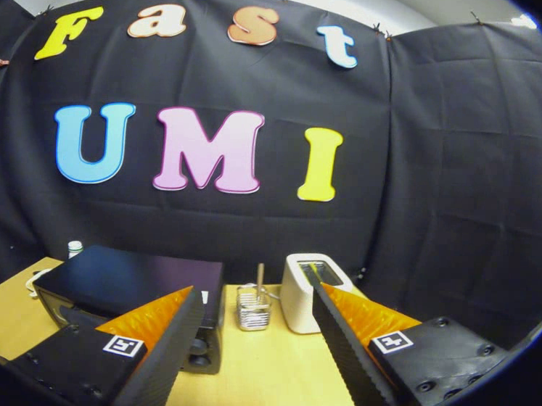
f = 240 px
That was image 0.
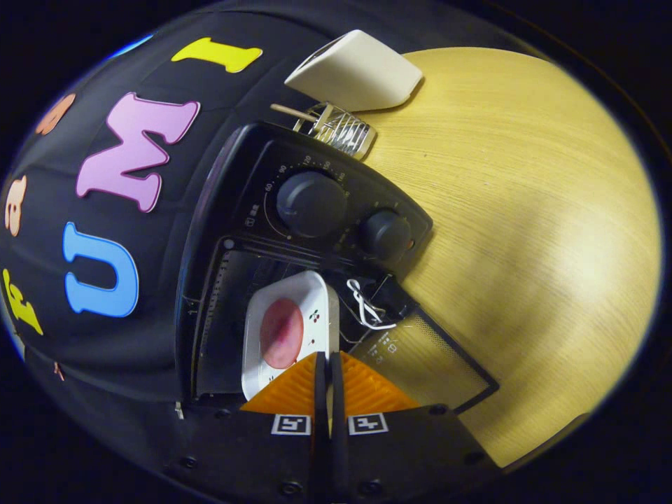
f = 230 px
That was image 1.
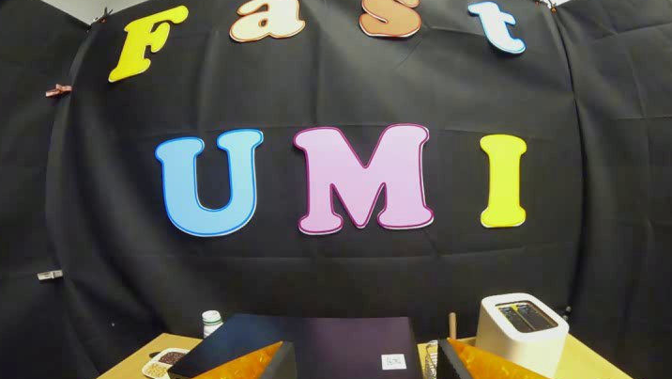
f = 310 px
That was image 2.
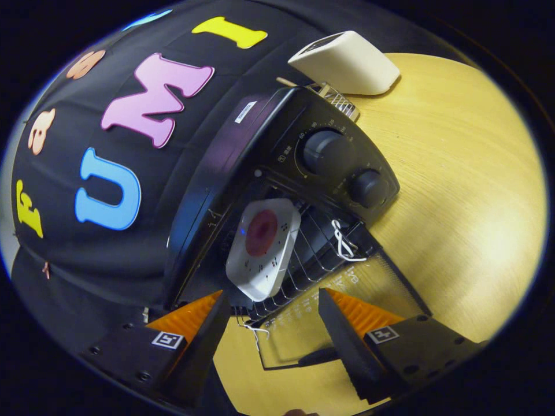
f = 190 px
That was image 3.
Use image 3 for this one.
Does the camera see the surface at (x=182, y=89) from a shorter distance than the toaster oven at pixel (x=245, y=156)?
No.
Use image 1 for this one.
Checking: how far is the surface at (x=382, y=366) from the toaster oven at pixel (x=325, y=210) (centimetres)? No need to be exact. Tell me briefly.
Roughly 20 cm in a straight line.
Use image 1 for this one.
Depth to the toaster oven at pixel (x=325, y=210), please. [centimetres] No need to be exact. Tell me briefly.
Looks like 11 cm.
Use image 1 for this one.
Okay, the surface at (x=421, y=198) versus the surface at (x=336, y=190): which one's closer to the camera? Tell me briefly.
That would be the surface at (x=336, y=190).
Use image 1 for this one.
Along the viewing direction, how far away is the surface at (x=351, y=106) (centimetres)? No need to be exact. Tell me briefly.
I'd say 34 cm.
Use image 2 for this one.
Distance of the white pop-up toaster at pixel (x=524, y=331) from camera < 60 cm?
Yes.
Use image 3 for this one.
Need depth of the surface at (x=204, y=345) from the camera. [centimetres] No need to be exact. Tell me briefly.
I'd estimate 7 cm.
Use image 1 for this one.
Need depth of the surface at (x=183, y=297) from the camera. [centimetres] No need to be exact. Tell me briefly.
That's 11 cm.
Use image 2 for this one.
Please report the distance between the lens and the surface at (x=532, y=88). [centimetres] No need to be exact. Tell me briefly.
It's about 89 cm away.
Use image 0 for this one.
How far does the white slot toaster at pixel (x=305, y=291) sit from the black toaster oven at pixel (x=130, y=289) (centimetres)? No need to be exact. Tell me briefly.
Roughly 33 cm.
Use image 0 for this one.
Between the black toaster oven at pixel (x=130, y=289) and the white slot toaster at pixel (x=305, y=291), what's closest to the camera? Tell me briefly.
The closer one is the black toaster oven.
